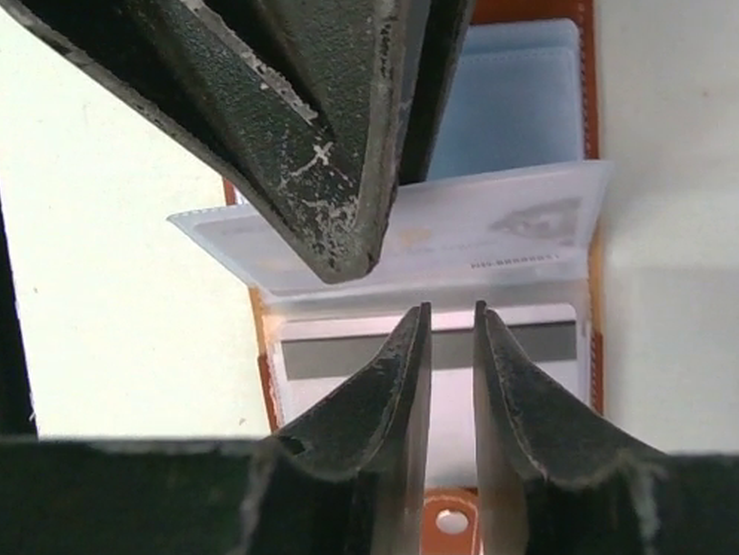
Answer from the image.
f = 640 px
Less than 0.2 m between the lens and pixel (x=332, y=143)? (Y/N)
Y.
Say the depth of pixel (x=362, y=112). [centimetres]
Around 10 cm.
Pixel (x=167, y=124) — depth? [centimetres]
Estimated at 11 cm.
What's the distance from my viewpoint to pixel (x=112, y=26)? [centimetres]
Estimated at 10 cm.
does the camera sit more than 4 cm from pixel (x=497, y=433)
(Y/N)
Y.
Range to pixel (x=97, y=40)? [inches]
4 in, roughly.
